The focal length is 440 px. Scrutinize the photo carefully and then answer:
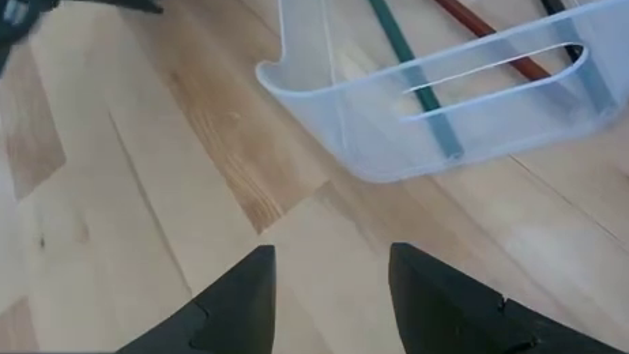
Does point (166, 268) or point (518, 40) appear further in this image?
point (166, 268)

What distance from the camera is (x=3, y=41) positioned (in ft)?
0.74

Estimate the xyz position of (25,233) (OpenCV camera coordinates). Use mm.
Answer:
(-192, 37, 280)

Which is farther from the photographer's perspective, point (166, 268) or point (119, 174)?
point (119, 174)

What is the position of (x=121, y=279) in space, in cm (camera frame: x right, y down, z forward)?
(-10.6, 5.6, 23.5)

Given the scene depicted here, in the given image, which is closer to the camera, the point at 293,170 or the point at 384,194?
the point at 384,194

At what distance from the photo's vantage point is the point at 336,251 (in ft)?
0.66

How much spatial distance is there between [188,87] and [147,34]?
0.262 feet

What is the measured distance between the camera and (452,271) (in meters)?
0.09

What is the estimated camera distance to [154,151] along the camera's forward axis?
0.886ft

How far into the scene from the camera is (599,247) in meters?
0.17

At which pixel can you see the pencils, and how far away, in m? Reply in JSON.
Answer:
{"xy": [395, 25], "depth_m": 0.246}

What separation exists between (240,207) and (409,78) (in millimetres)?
125

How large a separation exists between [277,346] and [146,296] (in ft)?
0.26

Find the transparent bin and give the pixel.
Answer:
(494,98)

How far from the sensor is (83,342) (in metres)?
0.23

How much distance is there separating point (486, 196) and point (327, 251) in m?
0.07

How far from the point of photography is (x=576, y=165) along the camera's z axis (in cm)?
18.0

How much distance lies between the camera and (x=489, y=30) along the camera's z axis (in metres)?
0.22
